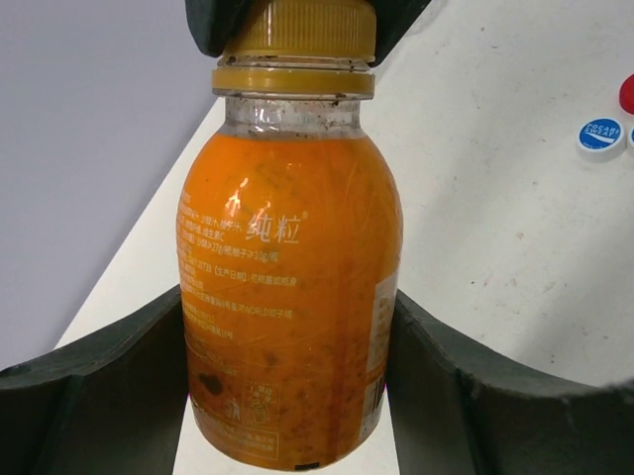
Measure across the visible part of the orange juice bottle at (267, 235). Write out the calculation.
Physical size ~ 5.6 cm
Opposite edges: (176, 235), (402, 235)
Apparent size = 402 - 176 = 226 px
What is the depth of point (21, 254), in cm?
60.3
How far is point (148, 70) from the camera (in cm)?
59.6
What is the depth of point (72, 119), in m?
0.57
